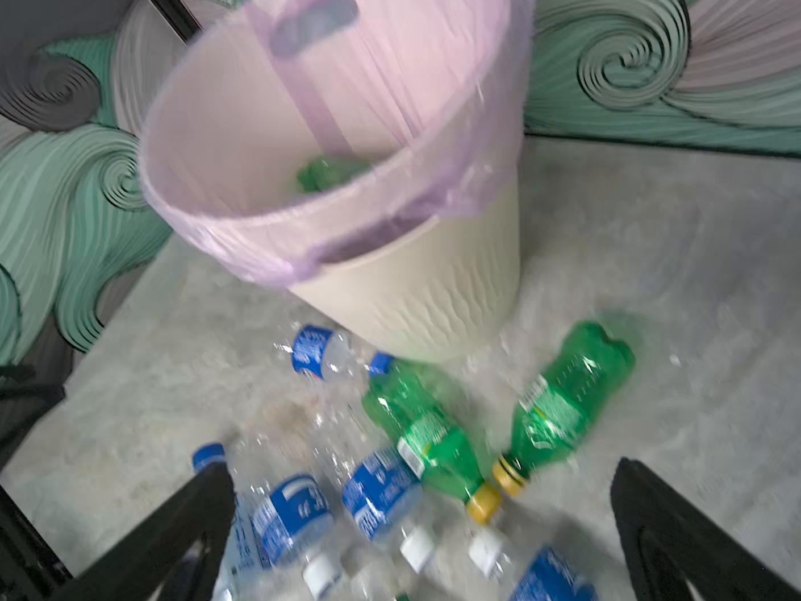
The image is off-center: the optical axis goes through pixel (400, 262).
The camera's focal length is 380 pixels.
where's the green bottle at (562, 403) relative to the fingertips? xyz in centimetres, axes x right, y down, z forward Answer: [12.2, 6.1, 23.3]
